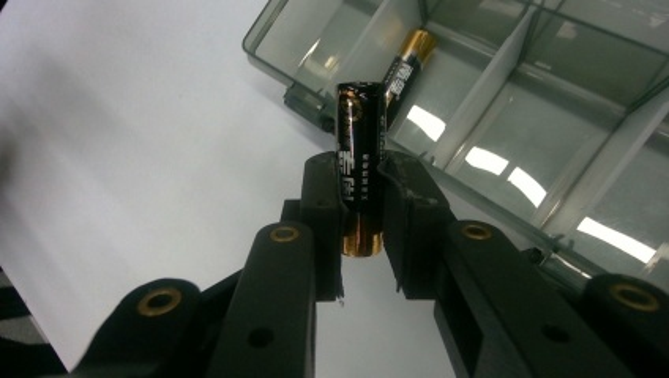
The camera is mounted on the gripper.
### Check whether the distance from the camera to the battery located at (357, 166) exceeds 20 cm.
no

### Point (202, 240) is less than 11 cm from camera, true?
no

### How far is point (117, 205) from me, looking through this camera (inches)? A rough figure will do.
approximately 9 in

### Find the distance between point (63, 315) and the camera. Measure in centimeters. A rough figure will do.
approximately 22 cm

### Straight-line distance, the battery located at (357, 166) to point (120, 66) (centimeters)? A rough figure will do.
approximately 23 cm

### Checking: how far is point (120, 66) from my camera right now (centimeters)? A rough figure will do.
approximately 24 cm

